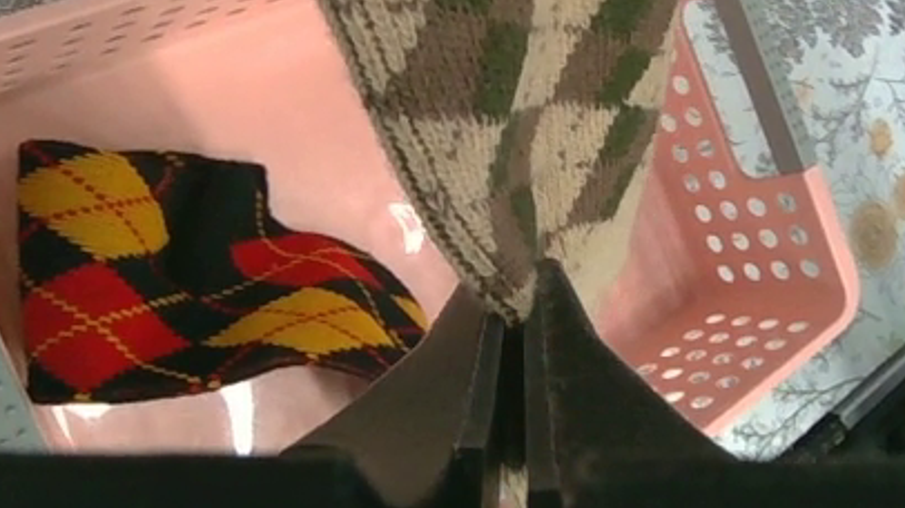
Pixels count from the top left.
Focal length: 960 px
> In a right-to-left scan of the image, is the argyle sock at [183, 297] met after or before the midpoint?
after
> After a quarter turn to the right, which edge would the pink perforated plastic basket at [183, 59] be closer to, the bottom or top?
top
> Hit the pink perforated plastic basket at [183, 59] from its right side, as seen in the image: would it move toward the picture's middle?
no
